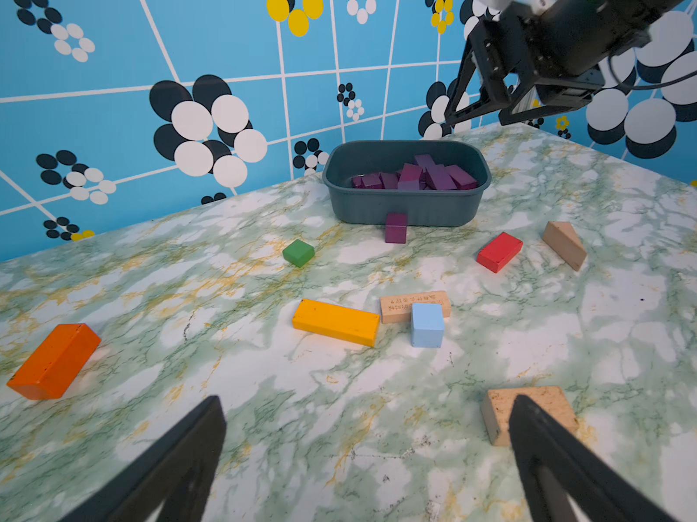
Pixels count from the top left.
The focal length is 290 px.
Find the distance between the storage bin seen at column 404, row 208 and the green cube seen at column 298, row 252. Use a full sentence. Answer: The 3D distance between the storage bin seen at column 404, row 208 and the green cube seen at column 298, row 252 comes to 157 millimeters.
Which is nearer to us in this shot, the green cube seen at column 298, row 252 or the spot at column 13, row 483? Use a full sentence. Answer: For the green cube seen at column 298, row 252 versus the spot at column 13, row 483, closer to the camera is the spot at column 13, row 483.
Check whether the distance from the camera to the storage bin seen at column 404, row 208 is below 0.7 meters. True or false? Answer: True.
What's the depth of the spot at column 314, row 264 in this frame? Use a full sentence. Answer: The z-distance from the camera to the spot at column 314, row 264 is 398 millimeters.
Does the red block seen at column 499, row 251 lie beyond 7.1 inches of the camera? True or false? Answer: True.
